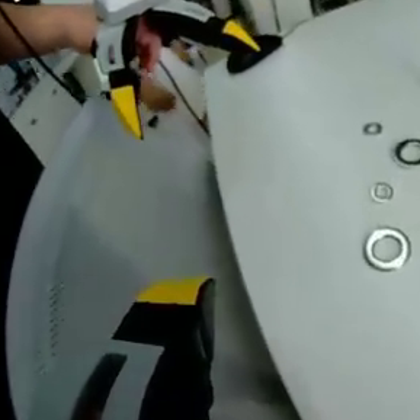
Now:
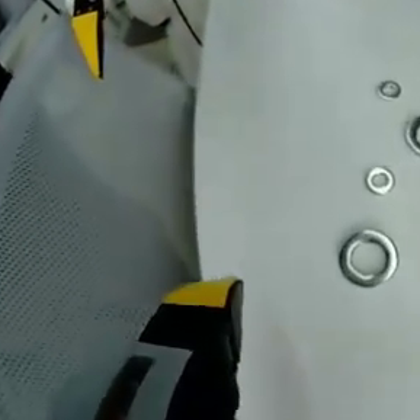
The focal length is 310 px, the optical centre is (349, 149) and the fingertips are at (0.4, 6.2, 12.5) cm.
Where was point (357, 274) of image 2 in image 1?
[379, 262]
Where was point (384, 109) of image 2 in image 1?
[372, 143]
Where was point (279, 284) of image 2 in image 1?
[317, 290]
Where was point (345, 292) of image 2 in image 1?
[371, 279]
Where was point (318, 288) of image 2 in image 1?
[349, 284]
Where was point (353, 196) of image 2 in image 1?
[363, 208]
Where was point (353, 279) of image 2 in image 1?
[377, 267]
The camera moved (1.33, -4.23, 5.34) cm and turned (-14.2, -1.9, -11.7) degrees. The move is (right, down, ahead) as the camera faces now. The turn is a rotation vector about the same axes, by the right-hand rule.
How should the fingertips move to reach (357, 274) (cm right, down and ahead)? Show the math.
In image 1: (379, 262)
Lens distortion: small
Without the rotation = (379, 262) rotated by (14.2, 1.9, 11.7) degrees = (373, 186)
Disparity in y = 186 - 274 = -88 px
Pixels from centre = 186 - 149 = 37 px
Depth = (focal length * move down - pixels from centre * move ahead) / disparity = (310 * (-4.23) - 37 * 5.34) / (-88) = (-1311.3 - 197.58) / (-88) = -1508.88 / (-88) = 17.1 cm
Right of the camera: about 0.5 cm
Down from the camera: about 7.3 cm
From the fingertips = (right, down, depth) - fingertips = (0.5, 7.3, 17.1) - (0.4, 6.2, 12.5) = (0.1, 1.1, 4.6) cm
Between the fingers? no
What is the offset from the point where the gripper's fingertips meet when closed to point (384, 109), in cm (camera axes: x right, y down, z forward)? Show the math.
In image 1: (372, 143)
Lens distortion: small
Without the rotation = (372, 143) rotated by (14.2, 1.9, 11.7) degrees = (392, 71)
Disparity in y = 71 - 109 = -38 px
Pixels from centre = 71 - 149 = -78 px
Depth = (focal length * move down - pixels from centre * move ahead) / disparity = (310 * (-4.23) - (-78) * 5.34) / (-38) = (-1311.3 - (-416.52)) / (-38) = -894.78 / (-38) = 23.5 cm
Right of the camera = (x - centre x) * depth / focal length = (384 - 349) * 23.5 / 310 = 2.7 cm
Down from the camera = (y - centre y) * depth / focal length = (109 - 149) * 23.5 / 310 = -3.0 cm
From the fingertips = (right, down, depth) - fingertips = (2.7, -3.0, 23.5) - (0.4, 6.2, 12.5) = (2.3, -9.2, 11.0) cm
Between the fingers? no
